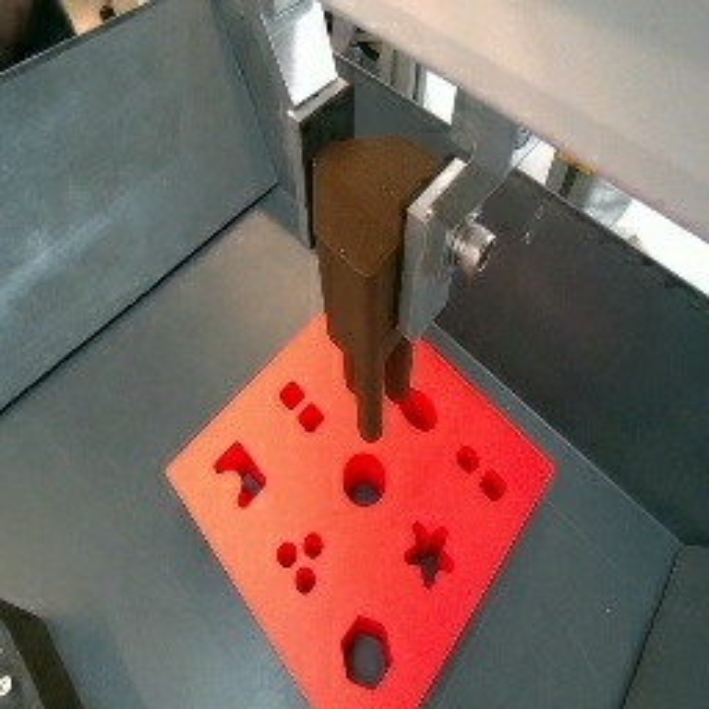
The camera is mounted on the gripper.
(1) For this image, determine the depth of the red board near [477, 546].
A) 325 millimetres B) 665 millimetres
Solution: A)
(2) How far away does pixel [419, 220] sit from the point where this was shot?
A) 110 millimetres B) 62 millimetres
Solution: A)
(3) Find the depth of pixel [621, 630].
A) 226 millimetres B) 345 millimetres
Solution: B)
(4) Is distance camera to pixel [530, 558] smaller than 890 millimetres?
A) Yes B) No
Solution: A)
